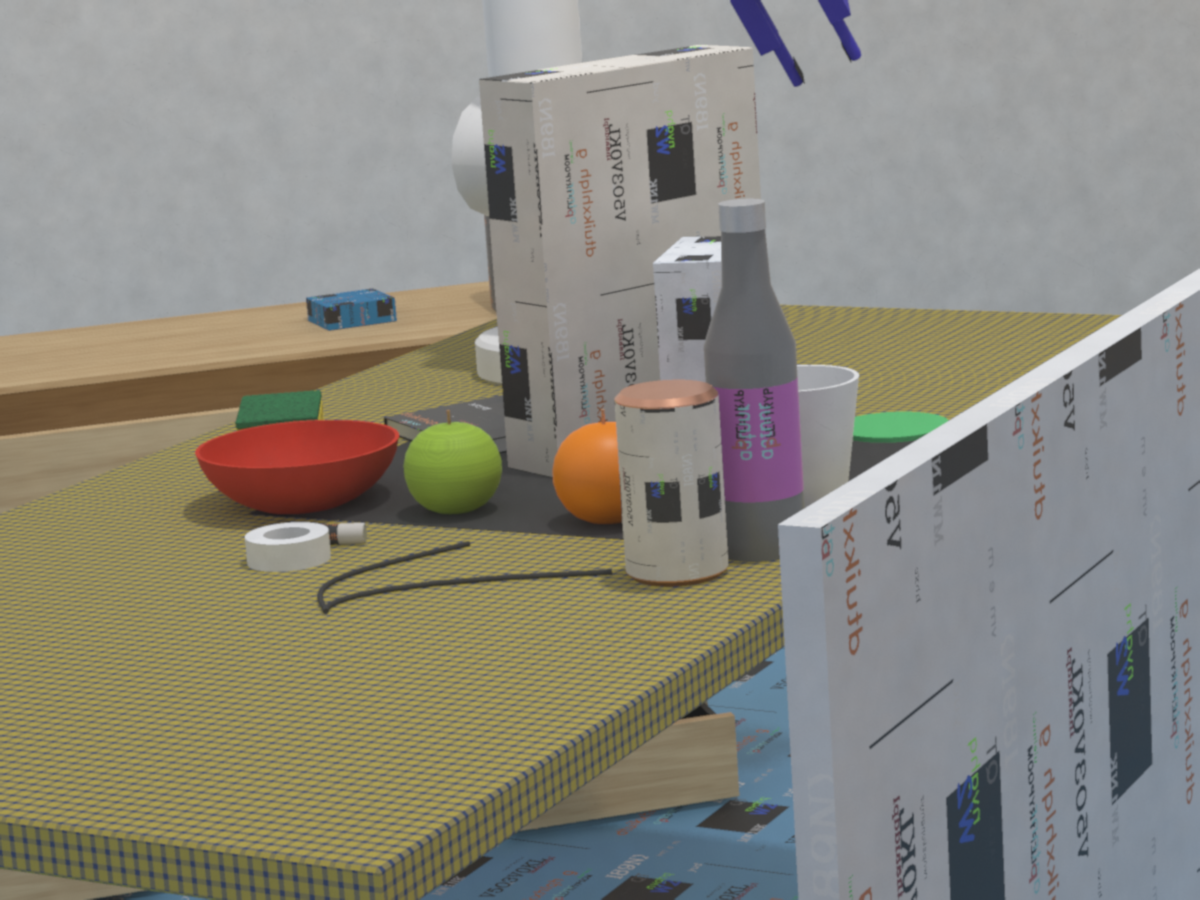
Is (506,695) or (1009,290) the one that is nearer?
(506,695)

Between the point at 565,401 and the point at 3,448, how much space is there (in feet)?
3.234

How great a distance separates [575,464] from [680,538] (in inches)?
6.50

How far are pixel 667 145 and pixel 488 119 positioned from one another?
0.139 m

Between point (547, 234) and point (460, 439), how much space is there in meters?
0.174

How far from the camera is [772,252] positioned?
5.319 metres

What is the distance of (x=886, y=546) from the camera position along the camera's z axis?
1364mm

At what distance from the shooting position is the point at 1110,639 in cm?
165.0

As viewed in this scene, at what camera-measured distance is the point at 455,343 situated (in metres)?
2.751

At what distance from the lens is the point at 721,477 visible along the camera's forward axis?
1.922m

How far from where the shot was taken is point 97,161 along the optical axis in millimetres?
4976

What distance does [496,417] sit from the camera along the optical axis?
2377mm

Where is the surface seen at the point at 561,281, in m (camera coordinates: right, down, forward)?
(-0.028, -0.122, 2.192)

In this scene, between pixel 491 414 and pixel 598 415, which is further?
pixel 491 414

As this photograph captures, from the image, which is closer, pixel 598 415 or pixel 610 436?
pixel 610 436

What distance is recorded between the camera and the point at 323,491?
2.136 metres

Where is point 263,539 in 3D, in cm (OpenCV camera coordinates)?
(-22.6, 6.0, 202.9)
